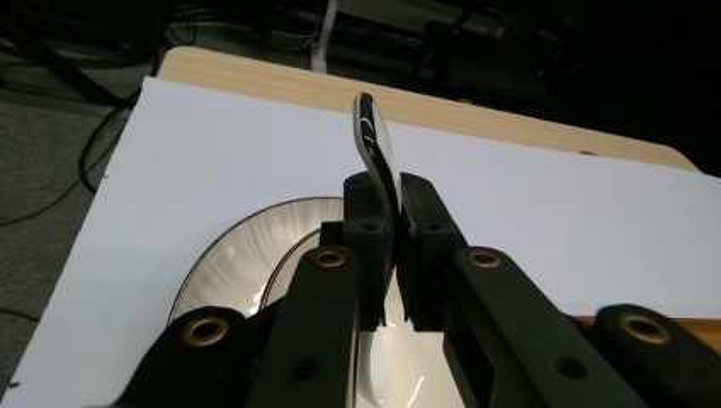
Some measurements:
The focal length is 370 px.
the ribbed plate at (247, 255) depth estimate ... 8.3 inches
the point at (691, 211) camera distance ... 17.4 inches
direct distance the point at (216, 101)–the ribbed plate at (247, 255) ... 6.7 inches
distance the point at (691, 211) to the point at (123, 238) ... 23.0 inches
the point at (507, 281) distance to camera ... 2.7 inches
